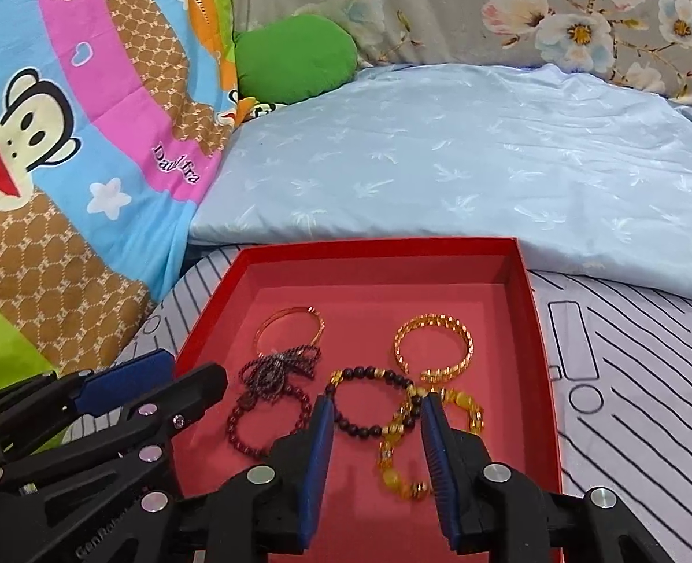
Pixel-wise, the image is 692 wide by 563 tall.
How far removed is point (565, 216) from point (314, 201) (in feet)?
0.84

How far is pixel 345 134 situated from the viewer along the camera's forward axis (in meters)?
0.54

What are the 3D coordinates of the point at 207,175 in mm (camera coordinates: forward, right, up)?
(489, -206, 160)

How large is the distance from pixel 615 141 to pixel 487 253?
0.40 metres

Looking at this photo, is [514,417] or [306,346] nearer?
[514,417]

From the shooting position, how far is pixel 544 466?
0.14m

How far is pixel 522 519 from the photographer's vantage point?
5.3 centimetres

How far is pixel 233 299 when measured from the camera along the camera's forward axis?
0.998ft

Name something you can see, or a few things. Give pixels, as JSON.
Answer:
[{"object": "amber bracelet", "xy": [391, 474]}]

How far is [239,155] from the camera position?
56.0 cm

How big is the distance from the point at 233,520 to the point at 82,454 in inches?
2.09

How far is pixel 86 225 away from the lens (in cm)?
36.1

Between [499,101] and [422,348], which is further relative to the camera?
[499,101]

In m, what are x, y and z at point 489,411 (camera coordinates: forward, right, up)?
(0.204, 0.091, -0.082)

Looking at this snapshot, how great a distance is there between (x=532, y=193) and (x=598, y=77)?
0.77 m

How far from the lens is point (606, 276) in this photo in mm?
251

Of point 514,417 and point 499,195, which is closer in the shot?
point 514,417

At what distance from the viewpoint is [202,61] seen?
23.92 inches
